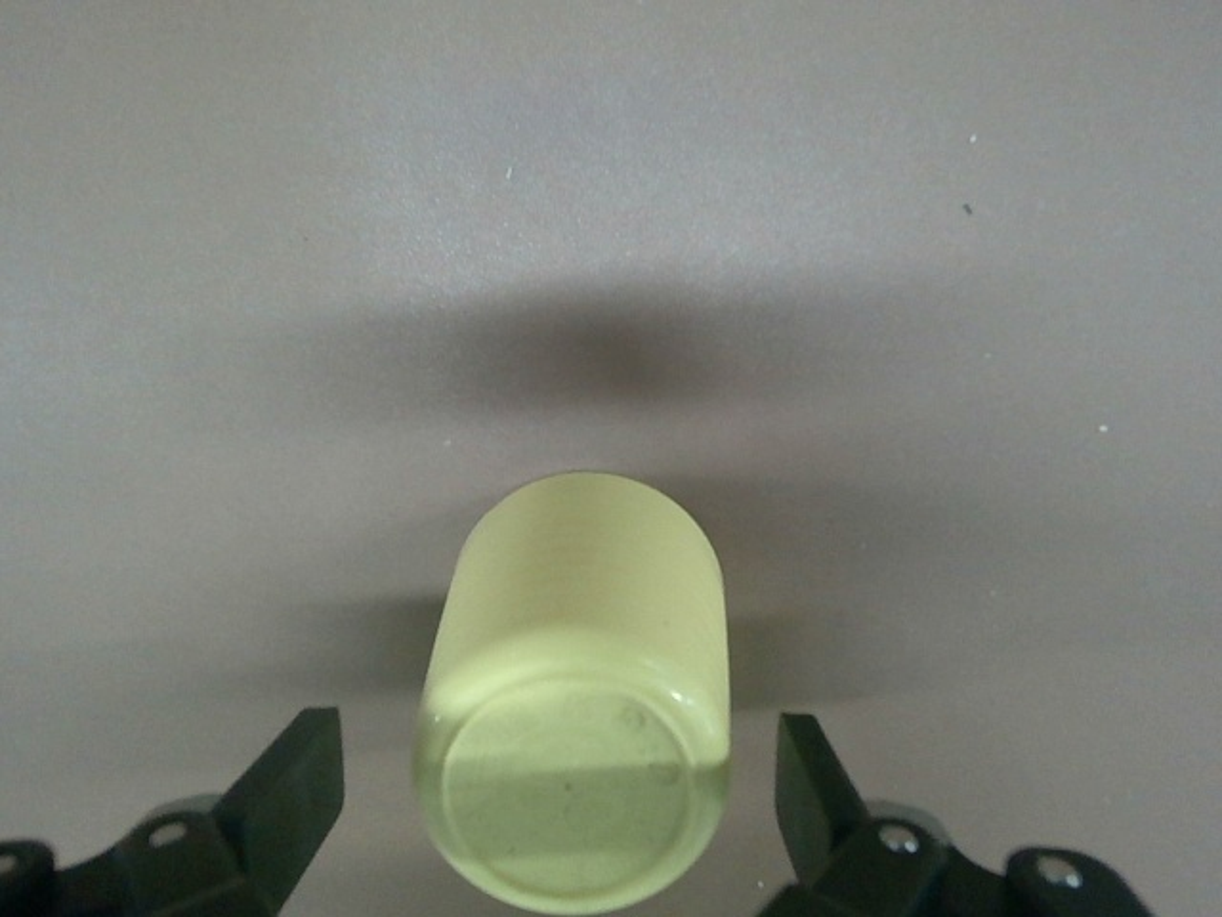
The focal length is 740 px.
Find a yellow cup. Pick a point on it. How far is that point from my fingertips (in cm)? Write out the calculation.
Where the fingertips would meet: at (567, 730), depth ≈ 16.4 cm
Yellow cup: at (575, 726), depth ≈ 11.9 cm
Ahead = object depth − fingertip depth = 11.9 − 16.4 = -4.5 cm
Right of the fingertips ≈ 0.4 cm
Down from the fingertips ≈ -1.7 cm
Total distance = √(ahead² + right² + down²) = √((-4.5)² + 0.4² + (-1.7)²) = 4.8 cm
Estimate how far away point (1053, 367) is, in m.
0.190
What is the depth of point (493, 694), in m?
0.118
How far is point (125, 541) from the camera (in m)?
0.202
